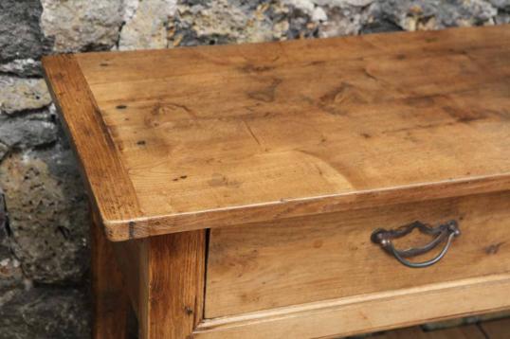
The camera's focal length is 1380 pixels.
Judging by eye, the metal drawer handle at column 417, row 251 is 6.5 ft from the camera.
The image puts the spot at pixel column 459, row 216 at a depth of 6.6 ft.
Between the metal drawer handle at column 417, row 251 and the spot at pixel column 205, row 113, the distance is 1.2 ft.
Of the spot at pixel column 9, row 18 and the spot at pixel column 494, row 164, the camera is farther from the spot at pixel column 9, row 18.
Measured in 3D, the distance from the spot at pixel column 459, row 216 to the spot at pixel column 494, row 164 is 0.4 ft.
